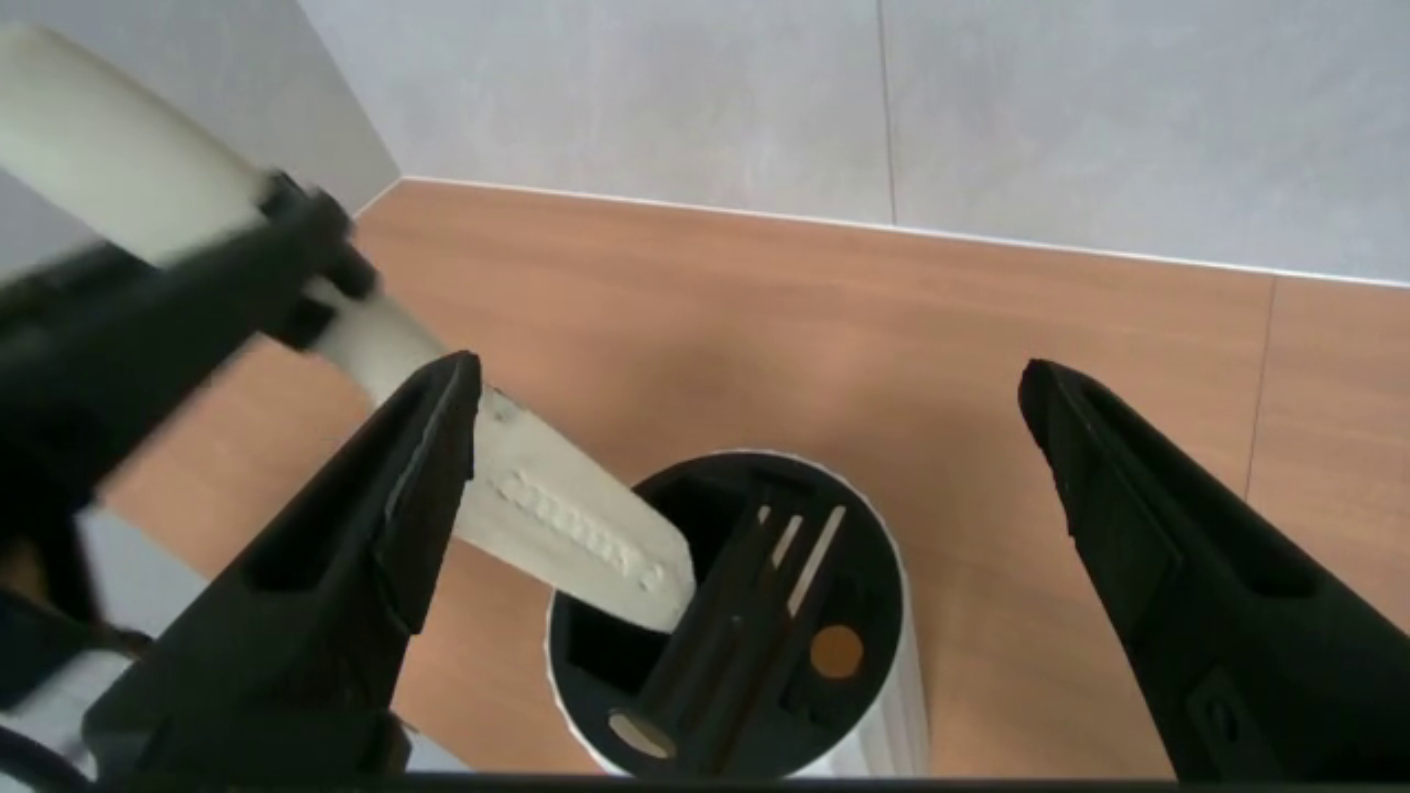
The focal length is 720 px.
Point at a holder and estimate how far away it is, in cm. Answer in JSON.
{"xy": [891, 659], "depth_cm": 26.5}
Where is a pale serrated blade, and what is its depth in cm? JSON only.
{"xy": [569, 525], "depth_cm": 26.1}
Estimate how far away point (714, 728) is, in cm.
26.4
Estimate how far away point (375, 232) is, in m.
1.08
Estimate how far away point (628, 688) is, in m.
0.29
